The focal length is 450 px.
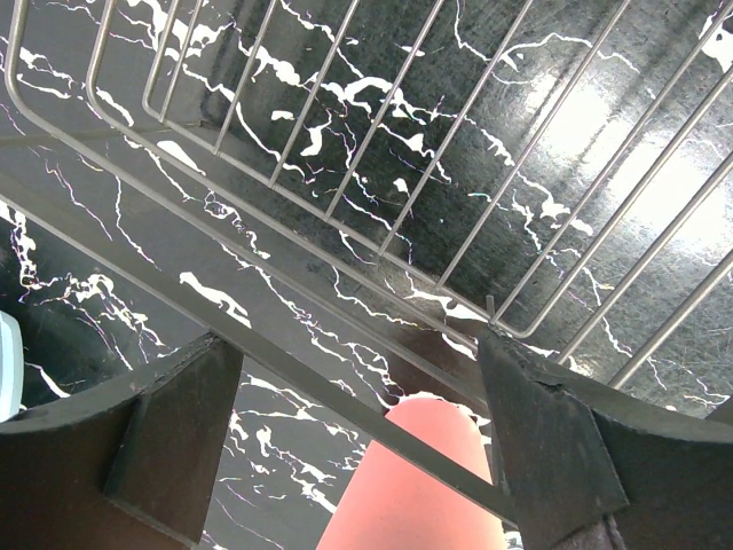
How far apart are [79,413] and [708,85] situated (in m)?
0.237

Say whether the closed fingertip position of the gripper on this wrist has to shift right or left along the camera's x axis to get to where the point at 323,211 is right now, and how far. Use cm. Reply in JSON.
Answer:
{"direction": "left", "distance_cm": 2.1}

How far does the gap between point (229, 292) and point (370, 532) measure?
15.1 centimetres

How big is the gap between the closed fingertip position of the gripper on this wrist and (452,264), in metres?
0.089

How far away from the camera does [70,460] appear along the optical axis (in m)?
0.062

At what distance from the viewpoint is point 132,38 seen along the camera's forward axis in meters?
0.223

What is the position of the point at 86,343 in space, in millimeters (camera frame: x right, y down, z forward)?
(-186, 42, 292)

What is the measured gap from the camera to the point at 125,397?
0.084m

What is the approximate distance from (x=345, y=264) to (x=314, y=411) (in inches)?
3.81

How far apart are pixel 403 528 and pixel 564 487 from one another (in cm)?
9.1

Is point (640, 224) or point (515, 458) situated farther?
point (640, 224)

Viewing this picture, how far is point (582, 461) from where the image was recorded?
79 mm

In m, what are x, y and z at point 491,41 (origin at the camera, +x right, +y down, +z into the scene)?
(0.053, -0.102, 0.191)

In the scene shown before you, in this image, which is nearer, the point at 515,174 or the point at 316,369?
the point at 515,174

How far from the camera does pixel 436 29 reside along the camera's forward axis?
19.4 cm

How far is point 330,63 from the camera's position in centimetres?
20.7

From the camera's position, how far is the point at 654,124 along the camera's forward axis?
188 millimetres

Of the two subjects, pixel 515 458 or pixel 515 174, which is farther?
pixel 515 174

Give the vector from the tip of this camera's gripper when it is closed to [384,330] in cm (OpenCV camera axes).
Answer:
(1.1, 0.9, 9.4)

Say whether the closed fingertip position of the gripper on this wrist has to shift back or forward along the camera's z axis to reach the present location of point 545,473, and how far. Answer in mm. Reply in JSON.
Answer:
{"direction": "back", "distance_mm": 54}

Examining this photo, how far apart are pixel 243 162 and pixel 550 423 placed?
19.5cm

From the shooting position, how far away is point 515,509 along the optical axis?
0.113m

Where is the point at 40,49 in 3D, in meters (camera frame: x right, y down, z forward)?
(-0.174, -0.122, 0.236)

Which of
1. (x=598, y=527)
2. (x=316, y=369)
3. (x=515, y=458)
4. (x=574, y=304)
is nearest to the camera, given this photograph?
(x=598, y=527)

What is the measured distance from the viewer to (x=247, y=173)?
231 mm

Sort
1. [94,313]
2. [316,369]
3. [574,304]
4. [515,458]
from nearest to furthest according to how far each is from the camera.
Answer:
1. [515,458]
2. [574,304]
3. [316,369]
4. [94,313]

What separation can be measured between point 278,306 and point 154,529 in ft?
0.553
